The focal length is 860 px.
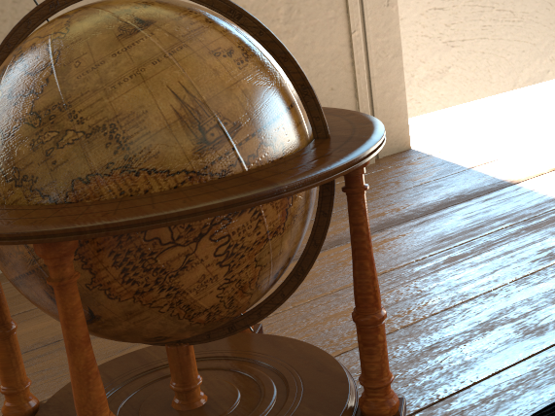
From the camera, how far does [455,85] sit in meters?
7.69

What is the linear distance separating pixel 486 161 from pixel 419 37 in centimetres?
207

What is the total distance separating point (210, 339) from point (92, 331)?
0.39m

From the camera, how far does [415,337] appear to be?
3.26m

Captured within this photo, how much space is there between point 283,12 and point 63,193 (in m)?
3.81

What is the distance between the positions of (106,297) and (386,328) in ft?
5.42

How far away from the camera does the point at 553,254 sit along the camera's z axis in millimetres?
3916

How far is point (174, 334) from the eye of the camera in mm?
2147

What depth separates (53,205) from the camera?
6.14ft

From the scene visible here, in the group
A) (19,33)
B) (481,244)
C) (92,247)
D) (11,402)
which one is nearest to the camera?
(92,247)

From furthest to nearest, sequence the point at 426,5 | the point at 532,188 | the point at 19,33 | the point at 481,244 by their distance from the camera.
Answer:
1. the point at 426,5
2. the point at 532,188
3. the point at 481,244
4. the point at 19,33

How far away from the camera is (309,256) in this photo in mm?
2274

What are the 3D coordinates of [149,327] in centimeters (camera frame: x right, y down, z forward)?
(-31, 29, 207)

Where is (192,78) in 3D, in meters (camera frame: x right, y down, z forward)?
(-0.19, -0.29, 1.94)

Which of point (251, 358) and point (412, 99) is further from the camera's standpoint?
point (412, 99)

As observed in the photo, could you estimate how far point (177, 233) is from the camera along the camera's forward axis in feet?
6.25

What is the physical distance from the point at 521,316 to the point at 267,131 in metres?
1.73

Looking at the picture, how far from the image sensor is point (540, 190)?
488 centimetres

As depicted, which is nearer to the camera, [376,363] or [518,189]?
[376,363]

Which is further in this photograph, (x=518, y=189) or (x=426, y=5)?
(x=426, y=5)

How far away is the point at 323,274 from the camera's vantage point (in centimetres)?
405

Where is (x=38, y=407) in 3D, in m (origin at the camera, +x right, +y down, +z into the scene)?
(-0.74, 0.62, 2.64)

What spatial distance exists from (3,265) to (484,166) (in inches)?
158
